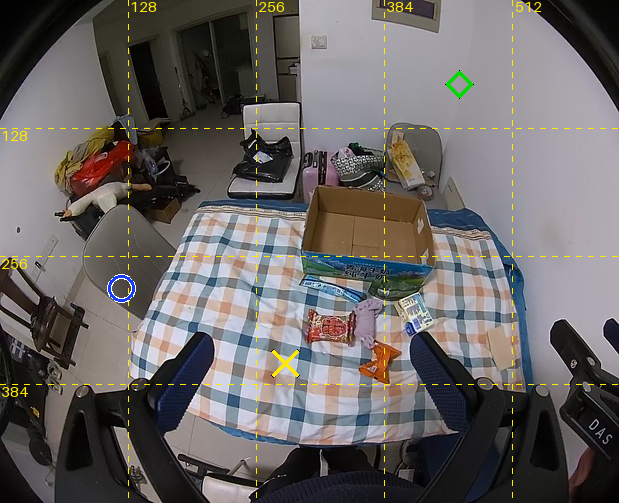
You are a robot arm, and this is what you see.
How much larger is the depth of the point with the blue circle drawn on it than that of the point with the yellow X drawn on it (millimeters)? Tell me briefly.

It's 183 millimeters deeper.

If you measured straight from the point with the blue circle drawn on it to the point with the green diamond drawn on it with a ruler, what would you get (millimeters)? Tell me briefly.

Just about 1995 millimeters.

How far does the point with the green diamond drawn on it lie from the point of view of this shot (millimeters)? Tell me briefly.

The camera is 910 millimeters from the point with the green diamond drawn on it.

